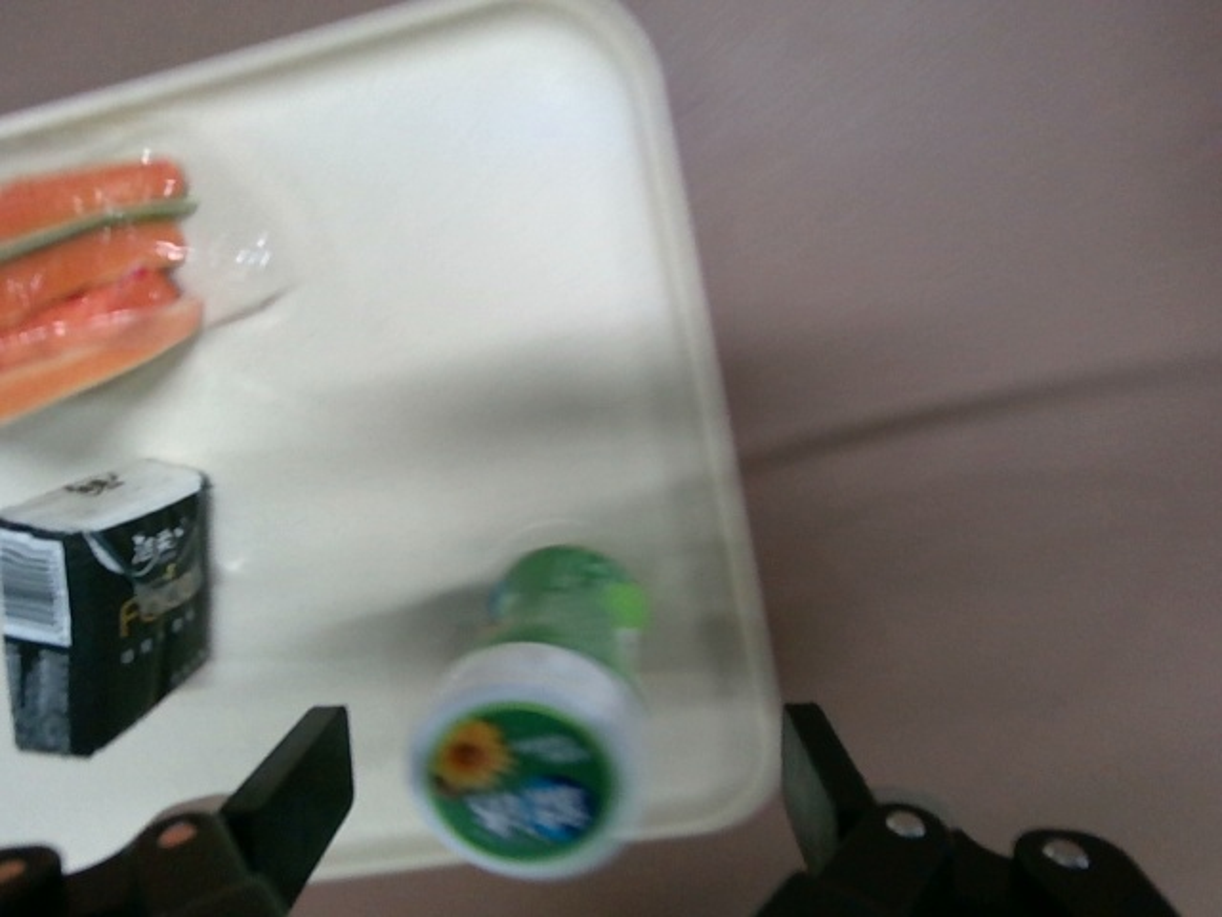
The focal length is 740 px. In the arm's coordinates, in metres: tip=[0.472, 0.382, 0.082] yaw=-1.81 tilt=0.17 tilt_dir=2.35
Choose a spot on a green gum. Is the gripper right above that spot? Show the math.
Green gum: pixel (529, 751)
Spot straight below the gripper: (581, 681)
Gap right in the image ~ -0.011 m
Gap up in the image ~ -0.013 m
Image right, in the arm's axes = (cos(yaw), sin(yaw)) = (cos(-1.81), sin(-1.81)) = (-0.237, -0.972)
Image up, in the arm's axes = (-sin(yaw), cos(yaw)) = (0.972, -0.237)
Move = gap right * image right + gap up * image up = -0.011 * (-0.237, -0.972) + (-0.013) * (0.972, -0.237) = (-0.010, 0.014) m
Target = tip + move = (0.472, 0.382) + (-0.010, 0.014) = (0.462, 0.396) m
Distance to move = sqrt((-0.010)**2 + 0.014**2) = 0.017 m
Lined up (within 0.02 m)? 0.017 < 0.02, so yes
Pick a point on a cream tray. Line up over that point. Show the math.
Cream tray: pixel (478, 342)
Spot straight below the gripper: (581, 681)
Gap right in the image ~ -0.040 m
Gap up in the image ~ 0.067 m
Image right, in the arm's axes = (cos(yaw), sin(yaw)) = (cos(-1.81), sin(-1.81)) = (-0.237, -0.972)
Image up, in the arm's axes = (-sin(yaw), cos(yaw)) = (0.972, -0.237)
Move = gap right * image right + gap up * image up = -0.040 * (-0.237, -0.972) + 0.067 * (0.972, -0.237) = (0.075, 0.023) m
Target = tip + move = (0.472, 0.382) + (0.075, 0.023) = (0.547, 0.405) m
Distance to move = sqrt(0.075**2 + 0.023**2) = 0.078 m
Lined up already (within 0.02 m)? 0.078 >= 0.02, so no
